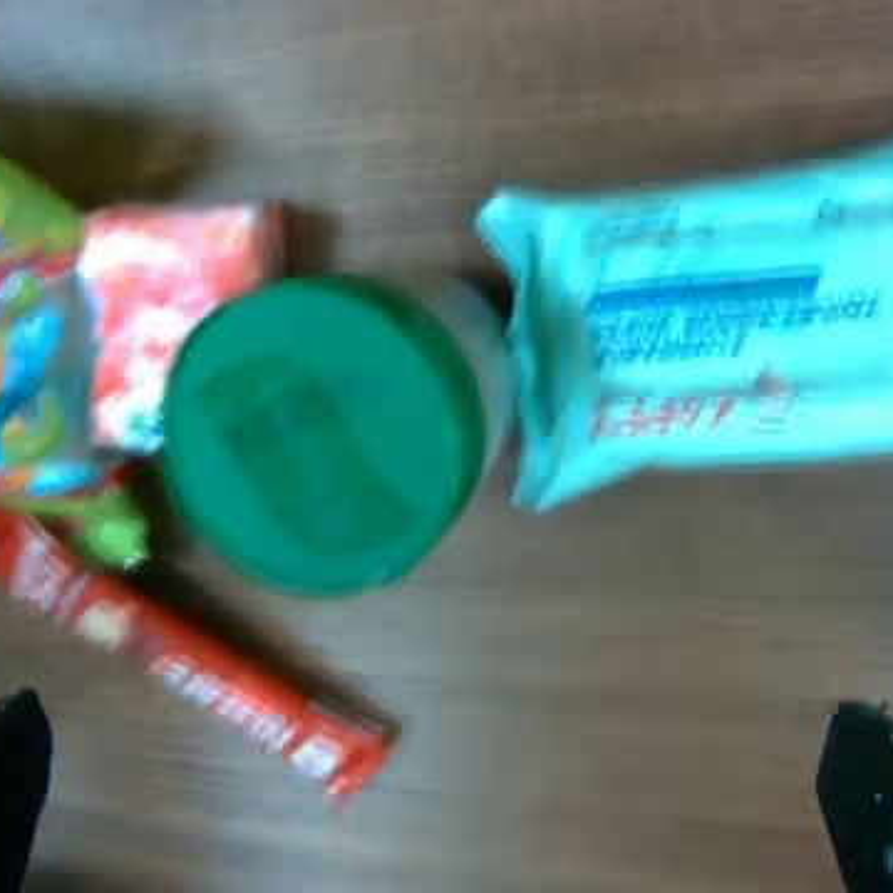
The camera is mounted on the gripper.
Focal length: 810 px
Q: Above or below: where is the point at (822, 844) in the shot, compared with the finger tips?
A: below
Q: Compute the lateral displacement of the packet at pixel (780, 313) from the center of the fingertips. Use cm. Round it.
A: 8 to the right
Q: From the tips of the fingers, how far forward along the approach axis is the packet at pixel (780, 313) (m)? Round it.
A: 0.10
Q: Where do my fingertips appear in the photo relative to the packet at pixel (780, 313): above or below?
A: below
